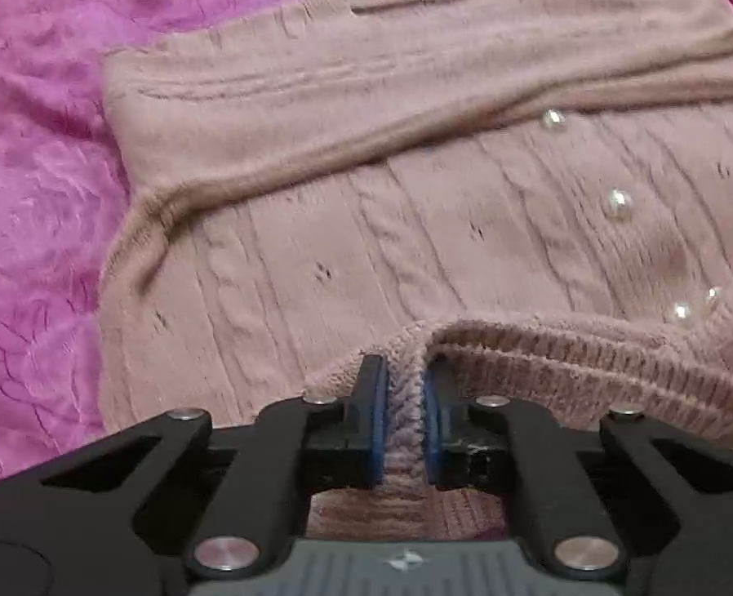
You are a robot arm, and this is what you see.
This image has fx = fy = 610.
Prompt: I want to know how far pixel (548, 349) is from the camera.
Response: roughly 15.4 cm

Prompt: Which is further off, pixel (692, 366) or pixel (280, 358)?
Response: pixel (280, 358)

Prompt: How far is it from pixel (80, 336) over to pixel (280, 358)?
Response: roughly 9.3 cm

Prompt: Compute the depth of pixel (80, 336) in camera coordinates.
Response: roughly 24.7 cm

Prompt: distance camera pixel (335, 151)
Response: roughly 29.6 cm

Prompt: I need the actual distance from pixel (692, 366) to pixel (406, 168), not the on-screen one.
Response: roughly 18.1 cm

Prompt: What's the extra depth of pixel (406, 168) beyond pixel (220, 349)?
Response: roughly 5.4 cm

